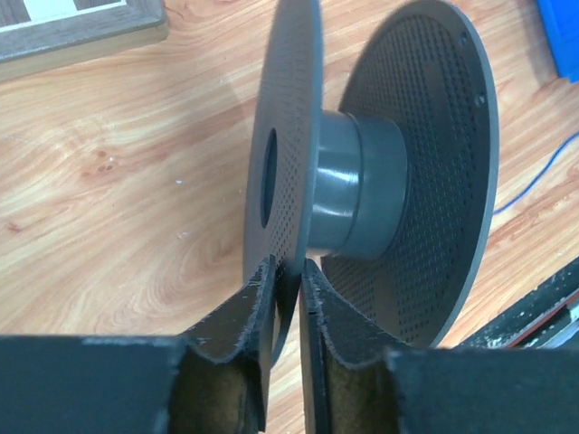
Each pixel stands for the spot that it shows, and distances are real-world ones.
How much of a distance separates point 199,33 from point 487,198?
27.0 cm

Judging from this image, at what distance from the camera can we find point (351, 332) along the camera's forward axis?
0.266ft

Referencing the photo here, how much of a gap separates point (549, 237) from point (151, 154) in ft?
1.227

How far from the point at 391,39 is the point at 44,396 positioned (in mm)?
207

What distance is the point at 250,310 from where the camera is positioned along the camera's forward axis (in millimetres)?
93

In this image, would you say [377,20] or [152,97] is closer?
[152,97]

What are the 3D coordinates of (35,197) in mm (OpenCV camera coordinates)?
(-179, -14, 275)

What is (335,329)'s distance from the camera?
3.25 inches

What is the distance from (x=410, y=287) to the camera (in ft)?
0.547

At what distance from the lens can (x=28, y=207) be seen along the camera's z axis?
0.273 meters

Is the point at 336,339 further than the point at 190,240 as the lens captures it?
No

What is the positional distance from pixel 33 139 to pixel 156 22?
0.399 feet

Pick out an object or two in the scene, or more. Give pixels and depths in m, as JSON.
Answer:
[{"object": "hub", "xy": [357, 185], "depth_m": 0.175}]

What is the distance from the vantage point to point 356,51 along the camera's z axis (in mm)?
345

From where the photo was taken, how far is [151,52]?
11.93 inches

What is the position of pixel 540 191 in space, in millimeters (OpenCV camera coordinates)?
(246, -25, 380)

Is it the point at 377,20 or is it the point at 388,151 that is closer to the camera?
the point at 388,151

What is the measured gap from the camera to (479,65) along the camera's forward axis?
0.444ft
